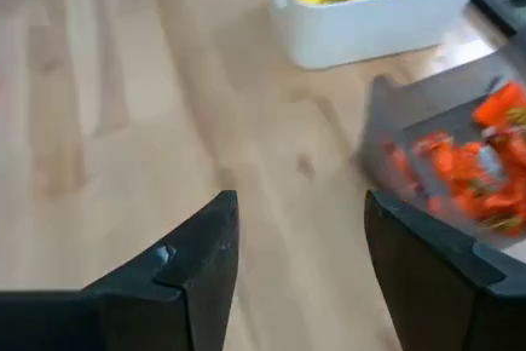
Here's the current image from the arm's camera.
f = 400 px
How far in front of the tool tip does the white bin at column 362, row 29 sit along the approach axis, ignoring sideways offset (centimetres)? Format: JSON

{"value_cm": 27.7}

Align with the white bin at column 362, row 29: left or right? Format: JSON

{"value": "right"}

